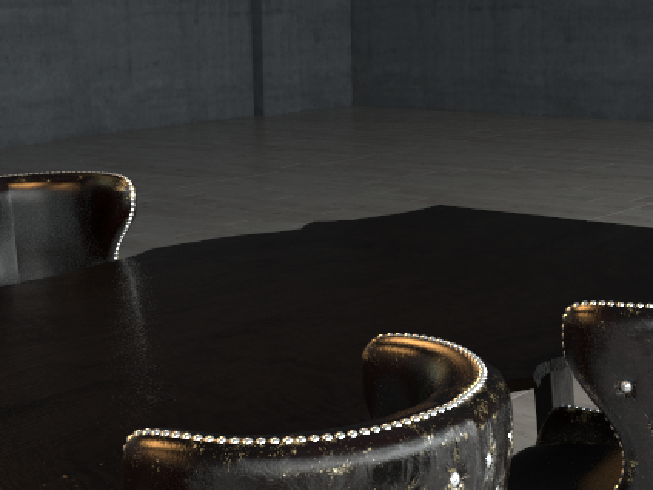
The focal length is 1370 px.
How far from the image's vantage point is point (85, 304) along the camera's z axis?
268 centimetres

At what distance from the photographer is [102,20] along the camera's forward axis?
14663 mm

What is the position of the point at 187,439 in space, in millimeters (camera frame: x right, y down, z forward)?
(-135, 187, 1342)

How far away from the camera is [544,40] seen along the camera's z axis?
15596 mm

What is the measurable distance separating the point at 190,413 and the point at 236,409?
7 centimetres

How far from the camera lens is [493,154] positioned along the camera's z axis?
1230 cm

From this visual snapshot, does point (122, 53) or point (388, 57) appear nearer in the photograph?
point (122, 53)

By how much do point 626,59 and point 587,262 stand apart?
12.5 meters

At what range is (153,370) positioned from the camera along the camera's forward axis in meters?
2.21

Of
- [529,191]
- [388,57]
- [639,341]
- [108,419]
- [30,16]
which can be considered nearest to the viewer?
[639,341]

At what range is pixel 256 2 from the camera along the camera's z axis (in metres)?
16.3

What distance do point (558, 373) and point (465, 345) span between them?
0.37 metres

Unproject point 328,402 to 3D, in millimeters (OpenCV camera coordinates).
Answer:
(3, 228, 2024)

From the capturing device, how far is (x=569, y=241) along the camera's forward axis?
3221 millimetres

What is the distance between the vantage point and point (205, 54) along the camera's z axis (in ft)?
52.0

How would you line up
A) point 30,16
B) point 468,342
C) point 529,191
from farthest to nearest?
point 30,16 > point 529,191 > point 468,342

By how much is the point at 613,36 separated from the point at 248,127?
4170mm

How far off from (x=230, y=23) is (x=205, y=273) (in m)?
13.5

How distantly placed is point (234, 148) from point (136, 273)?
1030 cm

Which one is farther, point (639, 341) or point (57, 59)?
point (57, 59)

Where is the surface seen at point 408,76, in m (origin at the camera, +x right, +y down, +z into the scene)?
(1.03, -2.11, 16.98)

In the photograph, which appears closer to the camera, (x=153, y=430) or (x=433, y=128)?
(x=153, y=430)

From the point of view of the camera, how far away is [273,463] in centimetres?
131
